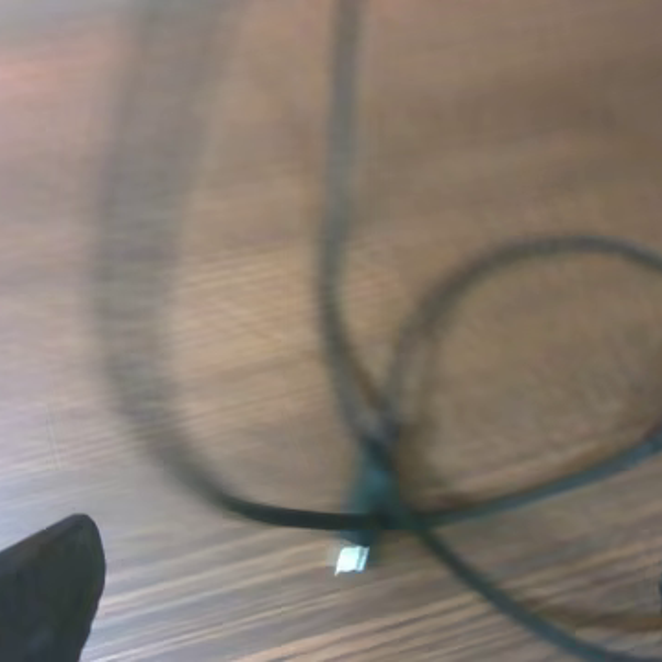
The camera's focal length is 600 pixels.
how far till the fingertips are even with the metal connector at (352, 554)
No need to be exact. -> 5 cm
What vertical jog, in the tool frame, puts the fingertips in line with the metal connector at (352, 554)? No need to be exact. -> down by 5 cm
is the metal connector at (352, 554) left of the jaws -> yes
